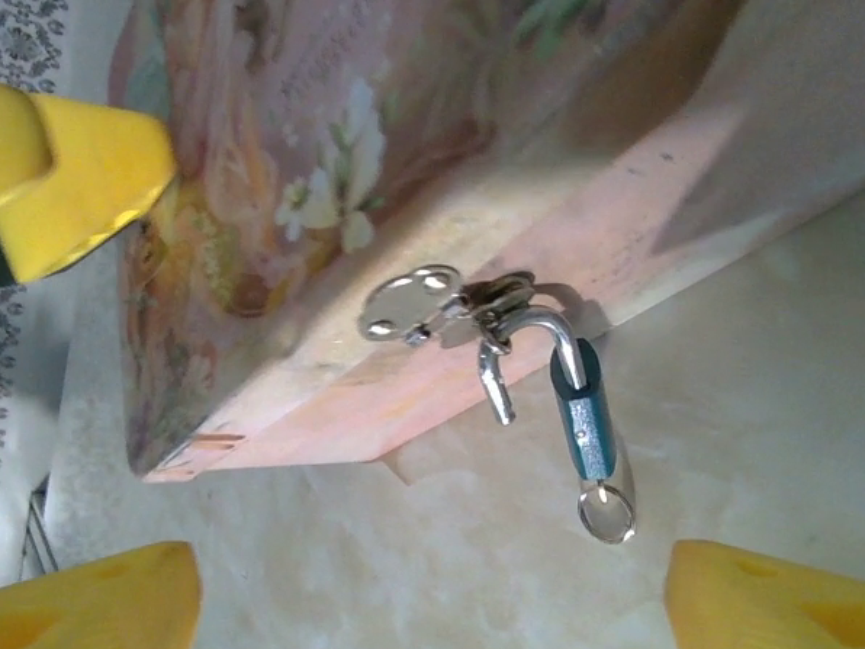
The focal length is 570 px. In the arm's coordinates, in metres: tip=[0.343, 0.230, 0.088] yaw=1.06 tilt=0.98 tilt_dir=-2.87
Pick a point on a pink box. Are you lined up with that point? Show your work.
Pink box: pixel (401, 129)
Going straight down, the gripper lands at: (644, 529)
Gap right in the image ≈ 0.006 m (measured in the arm's xy plane; from this camera angle, the point appears left of the landing spot)
Gap up in the image ≈ 0.071 m
Image right, in the arm's axes = (cos(yaw), sin(yaw)) = (cos(1.06), sin(1.06)) = (0.489, 0.872)
Image up, in the arm's axes = (-sin(yaw), cos(yaw)) = (-0.872, 0.489)
Move = gap right * image right + gap up * image up = 0.006 * (0.489, 0.872) + 0.071 * (-0.872, 0.489) = (-0.059, 0.040) m
Target = tip + move = (0.343, 0.230) + (-0.059, 0.040) = (0.284, 0.270) m
Distance to move = sqrt((-0.059)^2 + 0.040^2) = 0.071 m
Lined up (within 0.02 m)? 0.071 >= 0.02, so no
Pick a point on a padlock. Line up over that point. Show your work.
Padlock: pixel (587, 426)
Going straight down, the gripper lands at: (644, 529)
Gap right in the image ≈ 0.003 m
Gap up in the image ≈ 0.025 m
Image right, in the arm's axes = (cos(yaw), sin(yaw)) = (cos(1.06), sin(1.06)) = (0.489, 0.872)
Image up, in the arm's axes = (-sin(yaw), cos(yaw)) = (-0.872, 0.489)
Move = gap right * image right + gap up * image up = 0.003 * (0.489, 0.872) + 0.025 * (-0.872, 0.489) = (-0.020, 0.015) m
Target = tip + move = (0.343, 0.230) + (-0.020, 0.015) = (0.323, 0.245) m
Distance to move = sqrt((-0.020)^2 + 0.015^2) = 0.025 m
Lined up before moving (within 0.02 m)? 0.025 >= 0.02, so no
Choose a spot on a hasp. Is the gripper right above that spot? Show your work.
Hasp: pixel (437, 302)
Going straight down, the gripper lands at: (644, 529)
Gap right in the image ≈ 0.000 m
Gap up in the image ≈ 0.045 m
Image right, in the arm's axes = (cos(yaw), sin(yaw)) = (cos(1.06), sin(1.06)) = (0.489, 0.872)
Image up, in the arm's axes = (-sin(yaw), cos(yaw)) = (-0.872, 0.489)
Move = gap right * image right + gap up * image up = 0.000 * (0.489, 0.872) + 0.045 * (-0.872, 0.489) = (-0.039, 0.022) m
Target = tip + move = (0.343, 0.230) + (-0.039, 0.022) = (0.304, 0.252) m
Distance to move = sqrt((-0.039)^2 + 0.022^2) = 0.045 m
Lined up (within 0.02 m)? 0.045 >= 0.02, so no
